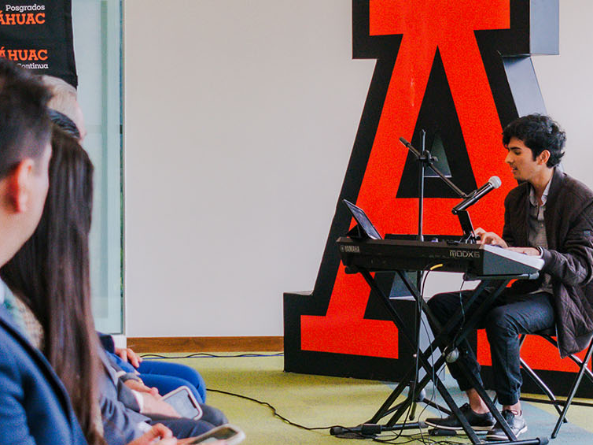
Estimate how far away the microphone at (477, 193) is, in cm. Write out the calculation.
Edges: (452, 211), (500, 178)
True size across the line of sight ≈ 24.5 cm
Size in the image = √((500 − 452)² + (211 − 178)²) = 58 px
Focal length ≈ 1240 px
Depth = focal length × true size ÷ size in the image = 1240 × 24.5 ÷ 58 = 523.8 cm
